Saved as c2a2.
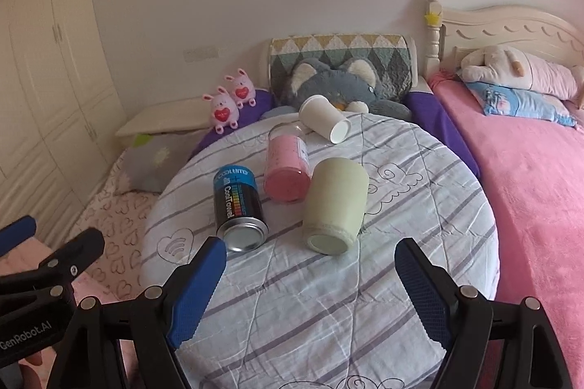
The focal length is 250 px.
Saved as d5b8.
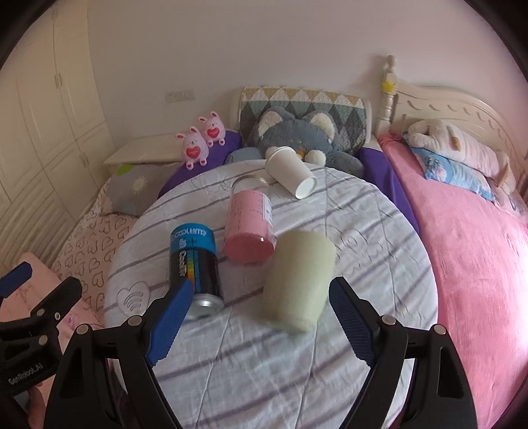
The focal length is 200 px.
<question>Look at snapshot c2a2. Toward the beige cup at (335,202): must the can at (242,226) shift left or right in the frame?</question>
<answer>Right</answer>
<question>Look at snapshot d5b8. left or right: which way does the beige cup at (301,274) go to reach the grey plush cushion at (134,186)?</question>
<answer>Left</answer>
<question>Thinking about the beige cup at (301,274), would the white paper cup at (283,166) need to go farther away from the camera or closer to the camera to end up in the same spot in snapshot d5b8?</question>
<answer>Closer</answer>
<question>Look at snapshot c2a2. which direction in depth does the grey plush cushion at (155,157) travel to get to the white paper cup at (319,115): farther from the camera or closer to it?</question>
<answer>Closer</answer>
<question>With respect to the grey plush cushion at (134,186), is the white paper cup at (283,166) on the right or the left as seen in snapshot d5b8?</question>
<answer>Right</answer>
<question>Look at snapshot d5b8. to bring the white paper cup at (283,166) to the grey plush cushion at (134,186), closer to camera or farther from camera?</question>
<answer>Farther</answer>
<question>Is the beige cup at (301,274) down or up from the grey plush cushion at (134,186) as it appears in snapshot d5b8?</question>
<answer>Down</answer>
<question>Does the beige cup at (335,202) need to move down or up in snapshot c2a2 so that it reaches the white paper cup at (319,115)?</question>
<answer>Up</answer>
